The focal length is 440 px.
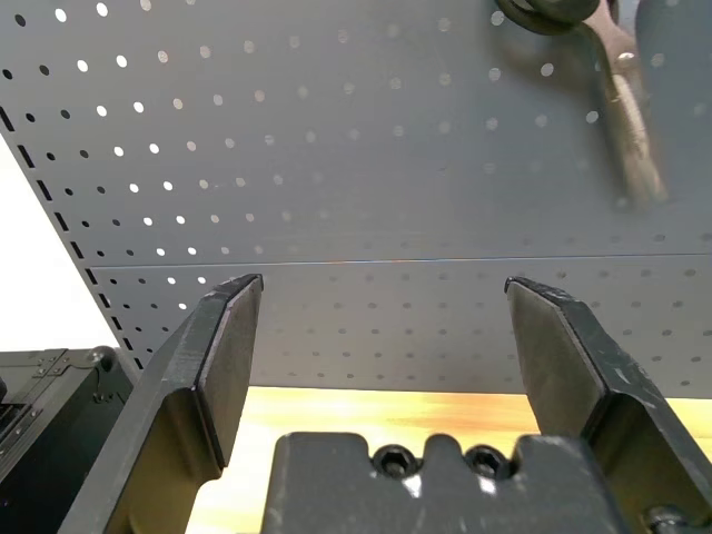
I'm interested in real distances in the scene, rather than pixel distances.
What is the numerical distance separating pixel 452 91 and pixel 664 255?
6.16 inches

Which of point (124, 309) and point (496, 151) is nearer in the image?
point (496, 151)

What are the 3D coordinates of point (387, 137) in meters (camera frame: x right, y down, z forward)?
(0.018, -0.068, 0.232)

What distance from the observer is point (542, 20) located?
0.560 feet

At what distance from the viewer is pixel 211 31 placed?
215 mm

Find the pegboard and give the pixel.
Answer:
(334, 224)

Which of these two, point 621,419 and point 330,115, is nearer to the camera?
point 621,419

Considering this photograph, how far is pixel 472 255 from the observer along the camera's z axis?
0.265 metres

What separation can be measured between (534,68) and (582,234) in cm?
9.8

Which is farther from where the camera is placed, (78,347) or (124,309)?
(78,347)

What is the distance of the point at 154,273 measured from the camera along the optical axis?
30.9 cm

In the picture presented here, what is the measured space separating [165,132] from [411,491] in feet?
0.819

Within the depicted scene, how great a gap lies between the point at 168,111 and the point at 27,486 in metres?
0.480

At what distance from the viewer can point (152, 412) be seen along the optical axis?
73 mm

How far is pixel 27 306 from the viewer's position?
581 millimetres

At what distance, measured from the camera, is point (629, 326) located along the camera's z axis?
0.919 feet

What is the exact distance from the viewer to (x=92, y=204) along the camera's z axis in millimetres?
285

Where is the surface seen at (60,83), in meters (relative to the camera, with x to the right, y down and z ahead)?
(-0.163, -0.101, 0.241)
